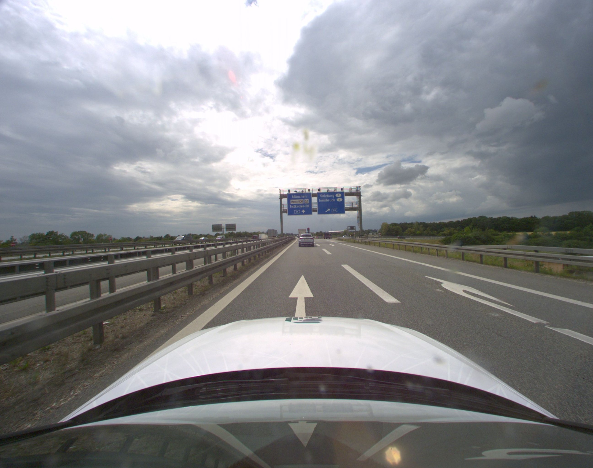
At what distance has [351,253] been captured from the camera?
17474 millimetres

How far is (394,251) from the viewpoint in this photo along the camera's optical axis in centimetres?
1826

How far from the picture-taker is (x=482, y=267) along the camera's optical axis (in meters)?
9.19

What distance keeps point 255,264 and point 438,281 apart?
316 inches

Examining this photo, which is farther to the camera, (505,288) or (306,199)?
(306,199)

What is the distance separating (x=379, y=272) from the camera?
8.60 m

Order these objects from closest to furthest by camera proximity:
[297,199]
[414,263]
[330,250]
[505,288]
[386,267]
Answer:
[505,288] → [386,267] → [414,263] → [330,250] → [297,199]

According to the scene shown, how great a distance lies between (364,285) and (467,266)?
21.3ft

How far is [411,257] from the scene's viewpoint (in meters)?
13.2

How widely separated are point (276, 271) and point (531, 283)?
8004 mm

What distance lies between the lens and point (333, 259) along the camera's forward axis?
1292 cm

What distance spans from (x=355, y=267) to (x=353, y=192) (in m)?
34.6

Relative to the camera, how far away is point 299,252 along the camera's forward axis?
1873 centimetres

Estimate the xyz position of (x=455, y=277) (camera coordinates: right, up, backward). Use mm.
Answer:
(5013, -1444, -7200)

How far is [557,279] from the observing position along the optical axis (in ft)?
22.1

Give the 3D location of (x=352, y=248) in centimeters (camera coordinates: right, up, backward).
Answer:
(553, -162, -2377)

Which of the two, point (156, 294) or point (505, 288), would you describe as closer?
point (156, 294)

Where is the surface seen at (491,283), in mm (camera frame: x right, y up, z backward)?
(5530, -1444, -6419)

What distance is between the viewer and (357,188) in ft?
142

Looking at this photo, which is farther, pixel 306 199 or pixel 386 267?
pixel 306 199

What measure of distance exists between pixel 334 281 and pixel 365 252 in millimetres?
11845

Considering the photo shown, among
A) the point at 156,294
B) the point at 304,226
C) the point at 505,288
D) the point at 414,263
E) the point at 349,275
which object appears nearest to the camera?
the point at 156,294

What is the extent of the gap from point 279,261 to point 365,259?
489 centimetres
